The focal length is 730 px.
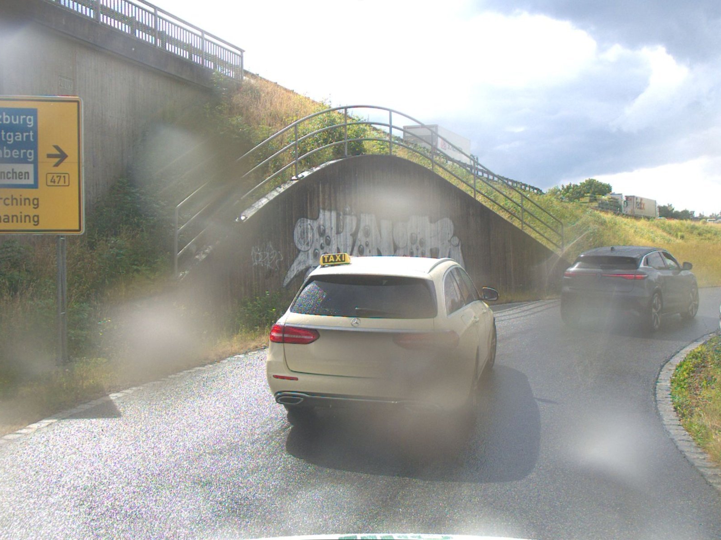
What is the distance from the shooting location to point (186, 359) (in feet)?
33.1

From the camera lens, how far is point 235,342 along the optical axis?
11634 mm

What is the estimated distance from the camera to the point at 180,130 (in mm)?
19162

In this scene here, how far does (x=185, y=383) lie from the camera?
8567 mm

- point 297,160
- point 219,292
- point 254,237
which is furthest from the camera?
point 297,160

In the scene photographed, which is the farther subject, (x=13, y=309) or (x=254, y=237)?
(x=254, y=237)

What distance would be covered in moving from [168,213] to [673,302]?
407 inches

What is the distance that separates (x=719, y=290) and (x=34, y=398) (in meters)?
20.4

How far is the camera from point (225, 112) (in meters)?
19.6

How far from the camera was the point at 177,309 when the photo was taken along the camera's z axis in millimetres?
12901

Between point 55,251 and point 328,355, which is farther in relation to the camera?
point 55,251

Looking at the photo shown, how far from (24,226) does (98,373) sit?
217cm

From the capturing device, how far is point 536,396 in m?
7.99

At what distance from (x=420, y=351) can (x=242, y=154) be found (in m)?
12.9

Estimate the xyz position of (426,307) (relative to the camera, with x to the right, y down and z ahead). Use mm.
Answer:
(532, 288, 5903)

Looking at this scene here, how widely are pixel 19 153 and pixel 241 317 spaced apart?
500 cm

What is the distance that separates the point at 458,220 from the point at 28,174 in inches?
525

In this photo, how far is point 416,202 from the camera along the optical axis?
776 inches

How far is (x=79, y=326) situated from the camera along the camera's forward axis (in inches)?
472

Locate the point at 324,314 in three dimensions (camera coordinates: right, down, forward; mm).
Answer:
(-300, 350, 5999)

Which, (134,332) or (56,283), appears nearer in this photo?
(134,332)

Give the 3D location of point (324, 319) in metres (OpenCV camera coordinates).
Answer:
(-0.29, 0.39, 5.96)

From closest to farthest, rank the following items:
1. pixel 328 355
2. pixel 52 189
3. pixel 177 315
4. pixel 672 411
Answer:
pixel 328 355 → pixel 672 411 → pixel 52 189 → pixel 177 315
